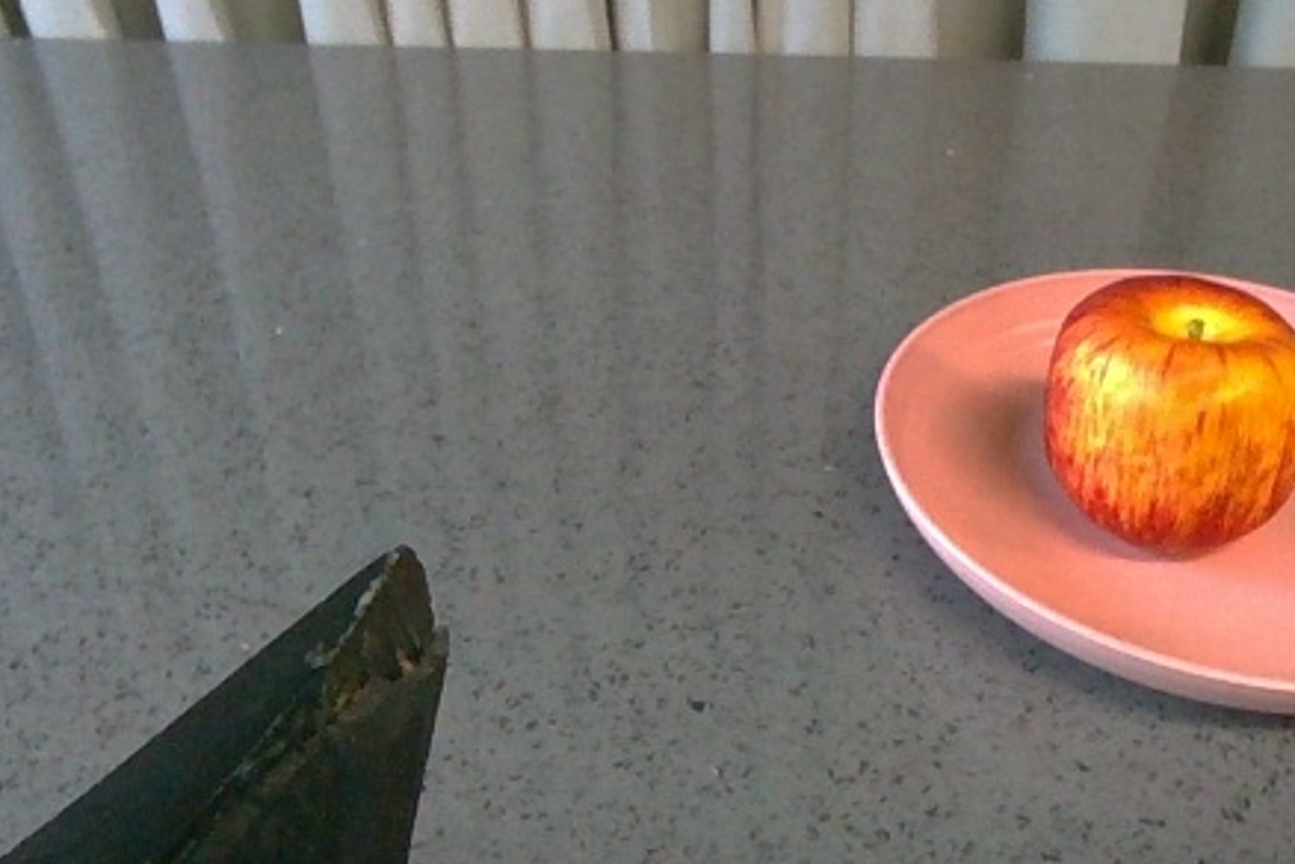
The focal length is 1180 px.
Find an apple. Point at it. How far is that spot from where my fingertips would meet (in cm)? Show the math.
Where the fingertips would meet: at (904, 564), depth ≈ 10.2 cm
Apple: at (1178, 380), depth ≈ 29.2 cm
Forward = object depth - fingertip depth = 29.2 - 10.2 = 19.0 cm
Right of the fingertips ≈ 8.5 cm
Down from the fingertips ≈ -0.5 cm
Distance = sqrt(forward^2 + right^2 + down^2) = sqrt(19.0^2 + 8.5^2 + (-0.5)^2) = 20.8 cm
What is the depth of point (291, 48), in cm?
74.3
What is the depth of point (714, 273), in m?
0.485
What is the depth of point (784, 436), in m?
0.383
